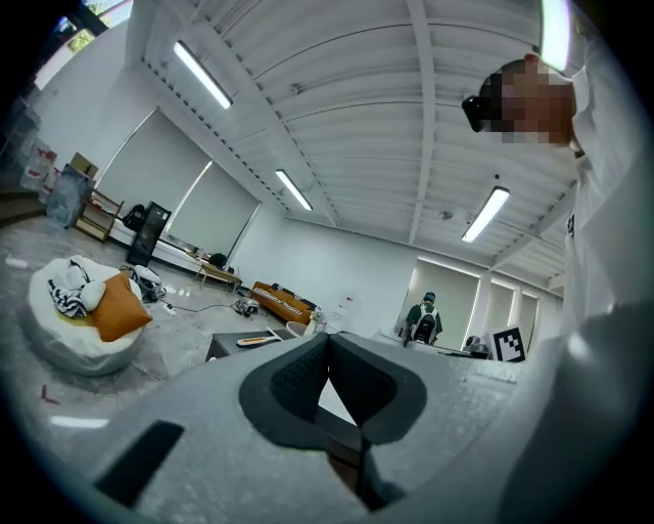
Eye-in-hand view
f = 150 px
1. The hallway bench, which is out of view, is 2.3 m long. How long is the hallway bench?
2.3 m
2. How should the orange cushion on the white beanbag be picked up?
Pinch a corner and lift
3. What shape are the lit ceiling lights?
The ceiling lights are long, narrow bars.
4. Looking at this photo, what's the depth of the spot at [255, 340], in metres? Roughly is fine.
0.6 metres.
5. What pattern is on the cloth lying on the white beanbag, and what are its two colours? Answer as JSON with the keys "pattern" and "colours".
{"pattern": "stripes", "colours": ["black", "white"]}
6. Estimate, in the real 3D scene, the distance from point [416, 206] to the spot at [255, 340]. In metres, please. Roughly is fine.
2.6 metres.
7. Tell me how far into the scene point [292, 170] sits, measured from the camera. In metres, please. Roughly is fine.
2.8 metres.
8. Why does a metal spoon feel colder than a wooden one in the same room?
Metal conducts heat away from your hand faster than wood does.
